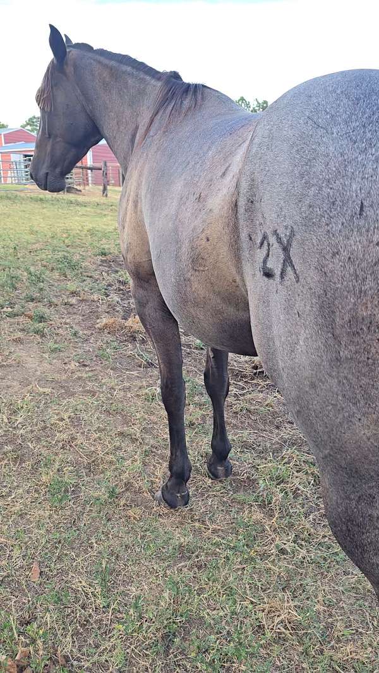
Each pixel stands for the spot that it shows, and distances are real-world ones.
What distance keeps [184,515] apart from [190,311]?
55.2 inches

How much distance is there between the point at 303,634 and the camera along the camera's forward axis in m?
1.84

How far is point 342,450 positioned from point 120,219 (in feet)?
6.08

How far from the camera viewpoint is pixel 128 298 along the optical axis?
5914mm

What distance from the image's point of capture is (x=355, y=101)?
104 centimetres

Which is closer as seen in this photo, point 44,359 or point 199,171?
point 199,171

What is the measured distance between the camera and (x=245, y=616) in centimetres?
192

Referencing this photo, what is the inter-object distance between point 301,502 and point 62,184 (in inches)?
110

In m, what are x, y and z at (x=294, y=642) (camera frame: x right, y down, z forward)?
(0.44, 1.27, 1.80)

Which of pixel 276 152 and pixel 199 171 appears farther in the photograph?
pixel 199 171

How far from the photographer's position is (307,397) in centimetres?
107

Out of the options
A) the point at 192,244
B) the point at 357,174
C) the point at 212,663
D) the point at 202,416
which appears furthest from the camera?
the point at 202,416

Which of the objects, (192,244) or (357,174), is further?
(192,244)

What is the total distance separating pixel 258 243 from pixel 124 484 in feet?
6.71

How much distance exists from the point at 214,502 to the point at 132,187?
1886mm

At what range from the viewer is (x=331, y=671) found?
1711 millimetres

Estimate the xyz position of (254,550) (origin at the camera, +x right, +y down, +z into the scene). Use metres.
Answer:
(0.34, 1.11, 2.24)

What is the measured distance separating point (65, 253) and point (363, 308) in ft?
24.6

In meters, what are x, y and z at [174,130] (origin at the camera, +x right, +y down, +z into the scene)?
(-0.07, -1.02, 2.14)

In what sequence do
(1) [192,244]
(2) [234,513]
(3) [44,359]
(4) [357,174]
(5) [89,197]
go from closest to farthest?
(4) [357,174], (1) [192,244], (2) [234,513], (3) [44,359], (5) [89,197]

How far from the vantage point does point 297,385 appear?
1091 mm

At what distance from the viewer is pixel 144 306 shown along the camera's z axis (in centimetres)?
247

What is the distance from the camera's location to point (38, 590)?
2021 millimetres
